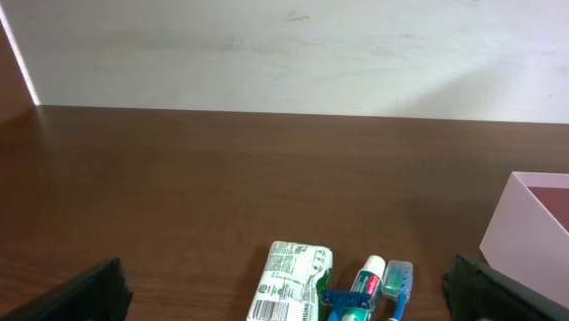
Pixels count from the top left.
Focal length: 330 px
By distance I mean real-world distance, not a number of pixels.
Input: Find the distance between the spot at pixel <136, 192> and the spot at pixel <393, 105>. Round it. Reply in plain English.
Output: That's roughly 45 cm.
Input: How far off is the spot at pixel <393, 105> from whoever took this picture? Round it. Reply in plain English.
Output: Roughly 60 cm from the viewpoint.
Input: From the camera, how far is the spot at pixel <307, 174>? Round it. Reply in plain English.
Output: The camera is 45 cm from the spot at pixel <307, 174>.
